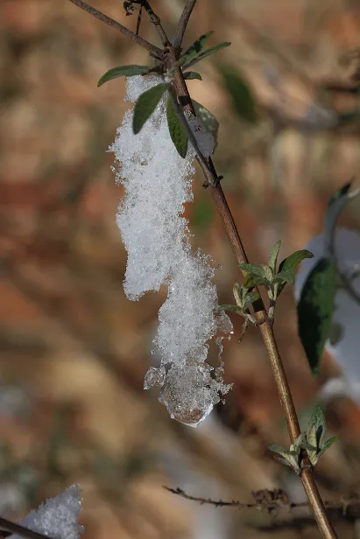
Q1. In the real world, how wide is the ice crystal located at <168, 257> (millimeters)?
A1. 24

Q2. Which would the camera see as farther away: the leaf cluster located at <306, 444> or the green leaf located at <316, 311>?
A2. green leaf

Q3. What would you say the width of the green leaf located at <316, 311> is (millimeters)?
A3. 13

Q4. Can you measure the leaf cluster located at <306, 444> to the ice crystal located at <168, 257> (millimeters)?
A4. 66

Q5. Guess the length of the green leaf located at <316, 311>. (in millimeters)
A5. 42

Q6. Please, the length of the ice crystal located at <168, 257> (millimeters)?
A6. 102

